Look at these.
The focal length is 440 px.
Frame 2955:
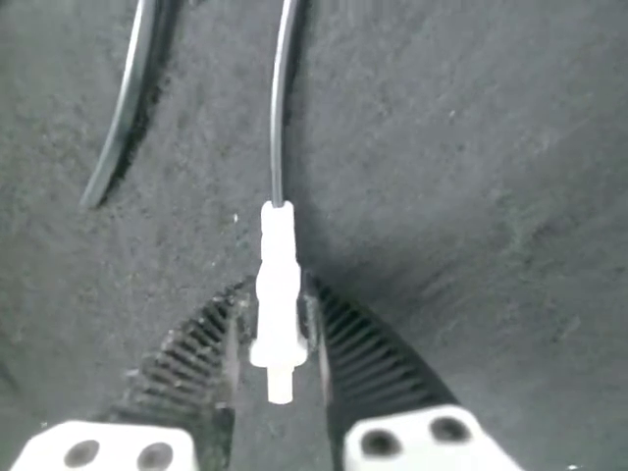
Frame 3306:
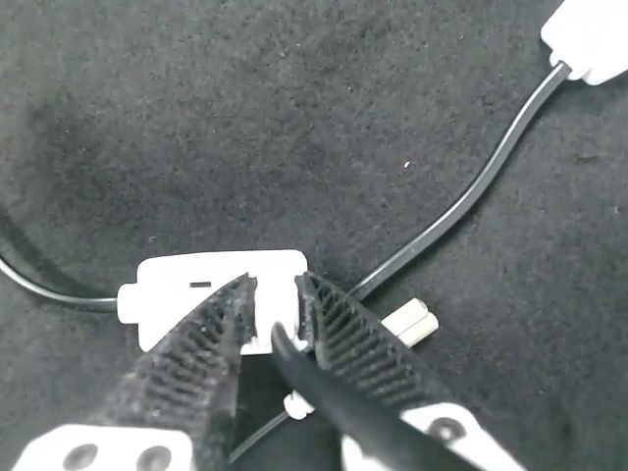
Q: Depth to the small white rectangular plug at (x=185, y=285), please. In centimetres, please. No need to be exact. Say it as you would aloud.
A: thirteen centimetres
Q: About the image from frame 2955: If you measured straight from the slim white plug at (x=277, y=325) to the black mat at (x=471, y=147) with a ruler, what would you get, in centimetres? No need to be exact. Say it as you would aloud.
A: six centimetres
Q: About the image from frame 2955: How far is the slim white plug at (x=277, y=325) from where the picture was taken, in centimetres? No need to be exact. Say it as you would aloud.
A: eleven centimetres
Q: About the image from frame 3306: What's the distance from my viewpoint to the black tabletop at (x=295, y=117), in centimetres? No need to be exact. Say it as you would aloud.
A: fourteen centimetres
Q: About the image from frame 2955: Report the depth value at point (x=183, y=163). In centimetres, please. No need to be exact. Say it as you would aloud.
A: eleven centimetres
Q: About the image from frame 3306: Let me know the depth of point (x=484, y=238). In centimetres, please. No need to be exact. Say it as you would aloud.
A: fourteen centimetres
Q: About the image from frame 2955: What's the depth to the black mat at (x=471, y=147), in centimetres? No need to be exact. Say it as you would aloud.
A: ten centimetres
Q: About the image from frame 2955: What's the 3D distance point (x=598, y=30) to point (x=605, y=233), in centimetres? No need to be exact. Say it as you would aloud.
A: five centimetres
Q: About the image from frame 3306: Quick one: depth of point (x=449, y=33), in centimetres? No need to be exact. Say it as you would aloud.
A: fourteen centimetres
